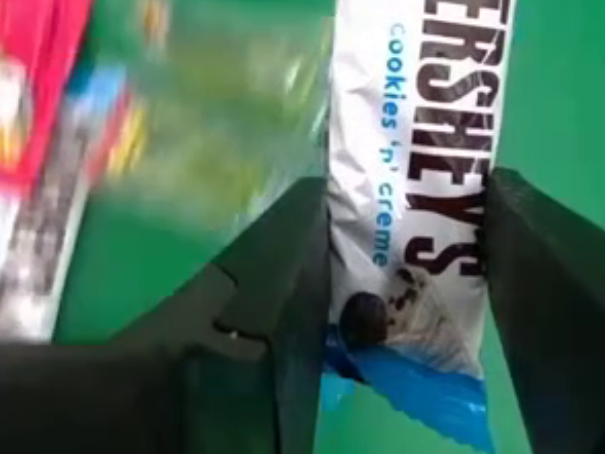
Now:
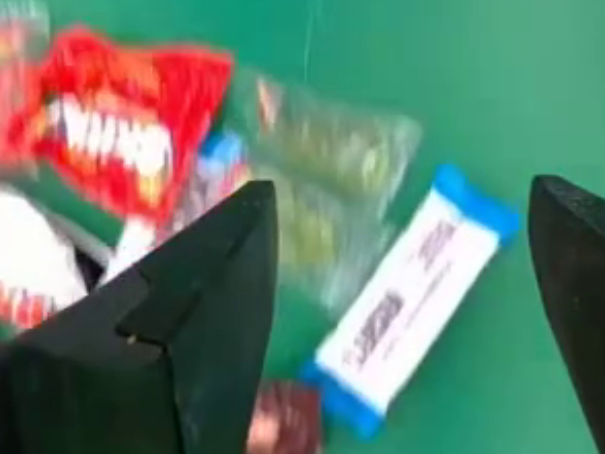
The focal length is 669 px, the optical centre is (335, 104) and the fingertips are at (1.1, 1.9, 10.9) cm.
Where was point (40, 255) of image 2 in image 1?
out of view
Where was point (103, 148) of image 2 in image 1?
out of view
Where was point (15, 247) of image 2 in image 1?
out of view
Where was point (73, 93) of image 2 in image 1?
out of view
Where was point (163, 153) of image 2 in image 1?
[17, 97]
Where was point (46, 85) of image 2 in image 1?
out of view
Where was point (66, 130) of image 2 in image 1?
out of view
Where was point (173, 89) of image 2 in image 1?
[20, 12]
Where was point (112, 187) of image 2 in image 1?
out of view
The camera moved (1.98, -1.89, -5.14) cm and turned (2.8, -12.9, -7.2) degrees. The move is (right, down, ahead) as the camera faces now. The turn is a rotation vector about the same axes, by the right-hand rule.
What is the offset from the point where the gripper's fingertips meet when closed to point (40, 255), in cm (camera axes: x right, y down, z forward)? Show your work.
Same point in image 1: out of view, so can't triangulate
Estimated depth ≈ 24.1 cm
Right of the camera = (x − centre x) × depth ÷ focal length = (40 − 335) × 24.1 ÷ 669 = -10.6 cm
Down from the camera = (y − centre y) × depth ÷ focal length = (255 − 104) × 24.1 ÷ 669 = 5.4 cm
Offset = (right, down, depth) − fingertips = (-10.6, 5.4, 24.1) − (1.1, 1.9, 10.9) = (-11.7, 3.5, 13.2) cm
Is that point where the fingertips would close? no
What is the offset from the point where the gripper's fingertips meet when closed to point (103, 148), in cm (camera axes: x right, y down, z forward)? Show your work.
Same point in image 1: out of view, so can't triangulate
Estimated depth ≈ 24.2 cm
Right of the camera = (x − centre x) × depth ÷ focal length = (103 − 335) × 24.2 ÷ 669 = -8.4 cm
Down from the camera = (y − centre y) × depth ÷ focal length = (148 − 104) × 24.2 ÷ 669 = 1.6 cm
Offset = (right, down, depth) − fingertips = (-8.4, 1.6, 24.2) − (1.1, 1.9, 10.9) = (-9.5, -0.3, 13.3) cm
Is that point where the fingertips would close? no
